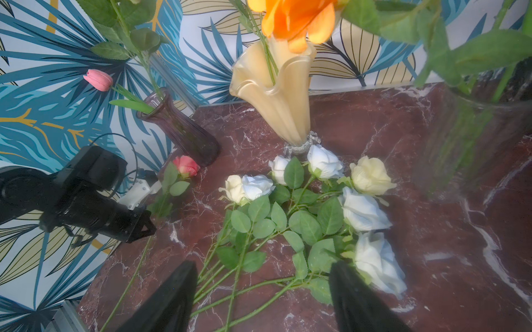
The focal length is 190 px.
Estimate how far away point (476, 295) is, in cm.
23.8
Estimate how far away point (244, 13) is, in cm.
32.0
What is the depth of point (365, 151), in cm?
39.4
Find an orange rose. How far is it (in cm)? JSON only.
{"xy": [294, 17], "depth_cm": 9.7}
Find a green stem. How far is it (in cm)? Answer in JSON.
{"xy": [132, 280], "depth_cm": 47.6}
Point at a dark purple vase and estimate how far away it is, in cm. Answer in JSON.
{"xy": [196, 144], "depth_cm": 53.4}
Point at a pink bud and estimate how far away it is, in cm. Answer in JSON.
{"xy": [97, 77], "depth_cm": 39.3}
